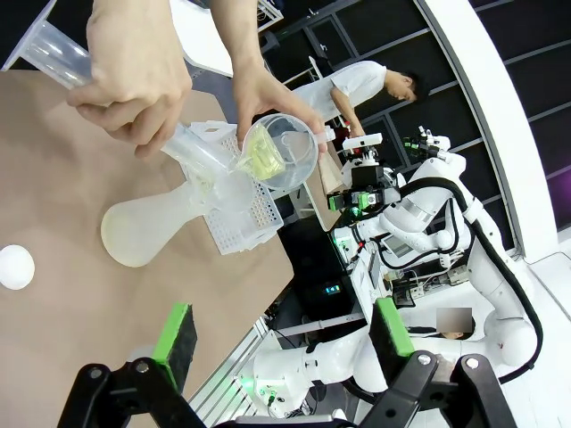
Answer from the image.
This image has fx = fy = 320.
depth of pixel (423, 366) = 0.3 feet.
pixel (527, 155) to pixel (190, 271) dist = 15.8 feet.
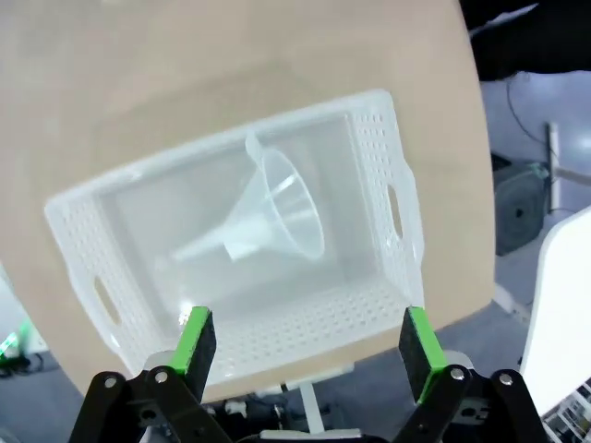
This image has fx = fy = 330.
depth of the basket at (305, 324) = 1.1 feet.
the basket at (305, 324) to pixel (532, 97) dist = 5.6 feet.
